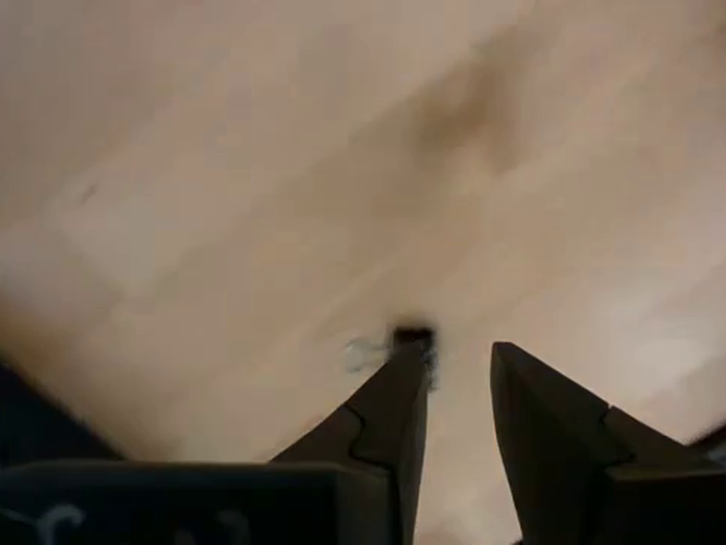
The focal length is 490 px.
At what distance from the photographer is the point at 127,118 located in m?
0.19

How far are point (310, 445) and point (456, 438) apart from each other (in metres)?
0.20

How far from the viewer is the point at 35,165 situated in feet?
0.64

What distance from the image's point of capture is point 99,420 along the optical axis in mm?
238

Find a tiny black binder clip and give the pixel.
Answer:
[412, 336]

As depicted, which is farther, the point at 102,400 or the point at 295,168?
the point at 102,400

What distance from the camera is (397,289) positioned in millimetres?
216

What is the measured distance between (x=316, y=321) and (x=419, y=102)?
0.336 feet

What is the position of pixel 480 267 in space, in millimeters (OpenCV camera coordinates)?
(52, -2, 212)

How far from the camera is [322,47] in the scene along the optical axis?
179mm

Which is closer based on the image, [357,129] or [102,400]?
[357,129]

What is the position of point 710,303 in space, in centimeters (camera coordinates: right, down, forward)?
(16.7, 1.5, 22.2)

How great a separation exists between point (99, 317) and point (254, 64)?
126 millimetres

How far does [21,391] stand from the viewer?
224mm

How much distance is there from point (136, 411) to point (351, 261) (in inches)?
4.95

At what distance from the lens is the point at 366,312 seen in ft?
0.72

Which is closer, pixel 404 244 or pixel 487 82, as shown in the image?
pixel 487 82

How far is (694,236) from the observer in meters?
0.21
